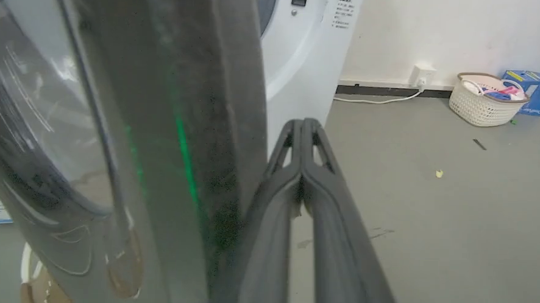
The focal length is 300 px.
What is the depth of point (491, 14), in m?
1.213
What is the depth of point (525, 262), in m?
0.725
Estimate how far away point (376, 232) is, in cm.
71.6
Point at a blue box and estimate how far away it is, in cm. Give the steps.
Position in the image: (532, 88)
Endpoints: (527, 114), (533, 71)
Apparent span = √((533 − 527)² + (114 − 71)²) = 43 px
True span ≈ 21.6 cm
Distance from the camera = focal length × true span / apparent span = 300 × 21.6 / 43 = 150.7 cm
